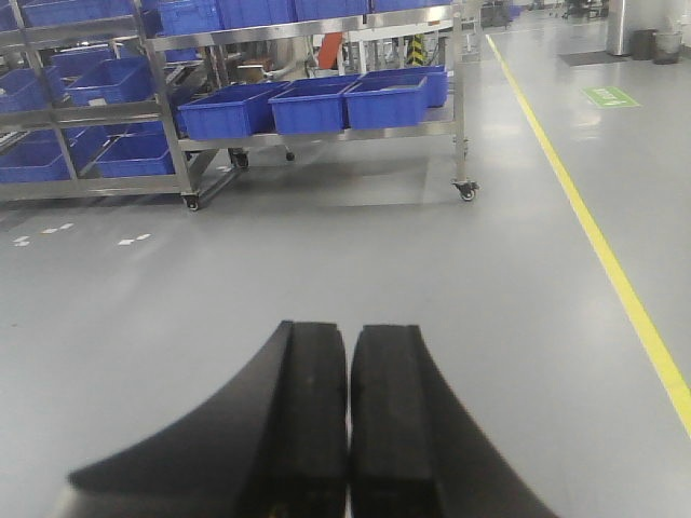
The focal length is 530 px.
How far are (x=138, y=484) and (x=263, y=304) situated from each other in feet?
6.29

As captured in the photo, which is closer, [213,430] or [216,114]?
[213,430]

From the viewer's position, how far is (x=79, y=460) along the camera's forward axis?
137.6 cm

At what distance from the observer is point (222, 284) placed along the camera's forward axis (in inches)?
83.43

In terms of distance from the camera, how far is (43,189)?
3.08m

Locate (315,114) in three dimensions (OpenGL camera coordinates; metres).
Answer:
(-0.086, 0.563, -2.510)

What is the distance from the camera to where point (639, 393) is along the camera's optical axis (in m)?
1.35

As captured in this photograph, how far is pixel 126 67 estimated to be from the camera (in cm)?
298.2

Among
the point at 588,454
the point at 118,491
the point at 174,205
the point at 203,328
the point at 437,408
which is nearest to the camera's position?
the point at 118,491

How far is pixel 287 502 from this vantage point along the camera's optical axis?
0.248 ft

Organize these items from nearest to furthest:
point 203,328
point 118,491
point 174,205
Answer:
point 118,491 → point 203,328 → point 174,205

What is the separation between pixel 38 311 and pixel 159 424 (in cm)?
95.5

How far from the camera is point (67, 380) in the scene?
1.68 meters

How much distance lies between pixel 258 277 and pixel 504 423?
1127 mm

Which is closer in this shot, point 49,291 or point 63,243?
point 49,291

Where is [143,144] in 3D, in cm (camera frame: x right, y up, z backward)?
(-111.1, 52.7, -311.7)

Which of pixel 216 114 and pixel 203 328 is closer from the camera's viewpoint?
pixel 203 328

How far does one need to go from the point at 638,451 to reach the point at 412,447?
1.39 meters

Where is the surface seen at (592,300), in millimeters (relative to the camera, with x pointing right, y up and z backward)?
(829, -213, -1727)

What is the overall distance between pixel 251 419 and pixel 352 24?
243.0cm

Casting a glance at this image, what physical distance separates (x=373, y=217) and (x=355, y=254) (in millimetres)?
364

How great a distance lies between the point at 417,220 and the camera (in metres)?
2.43

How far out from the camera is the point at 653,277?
5.872 ft
